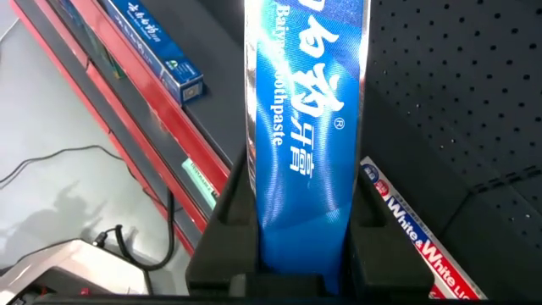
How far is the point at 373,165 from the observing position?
354 mm

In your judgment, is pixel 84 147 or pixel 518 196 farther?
pixel 84 147

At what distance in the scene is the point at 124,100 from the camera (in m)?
0.803

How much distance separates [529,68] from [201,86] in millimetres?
400

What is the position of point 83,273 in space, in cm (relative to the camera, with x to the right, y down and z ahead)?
(-55.6, 36.4, 86.3)

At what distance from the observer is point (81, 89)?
1149 mm

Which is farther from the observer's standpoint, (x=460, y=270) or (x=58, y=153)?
(x=58, y=153)

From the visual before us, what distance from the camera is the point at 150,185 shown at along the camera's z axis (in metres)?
1.067

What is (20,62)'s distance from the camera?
4.158ft

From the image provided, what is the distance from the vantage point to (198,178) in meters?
0.733

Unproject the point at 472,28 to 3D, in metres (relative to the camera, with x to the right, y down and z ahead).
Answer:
(0.262, -0.159, 0.355)

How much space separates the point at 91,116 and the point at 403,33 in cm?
124.9

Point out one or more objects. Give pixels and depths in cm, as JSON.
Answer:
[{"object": "blue box", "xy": [157, 47], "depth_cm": 35.9}]

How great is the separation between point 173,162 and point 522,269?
728 mm

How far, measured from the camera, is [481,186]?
42.9 cm

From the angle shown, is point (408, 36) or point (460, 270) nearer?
point (460, 270)

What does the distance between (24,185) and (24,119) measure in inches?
10.95

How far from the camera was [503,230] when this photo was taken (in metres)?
0.422
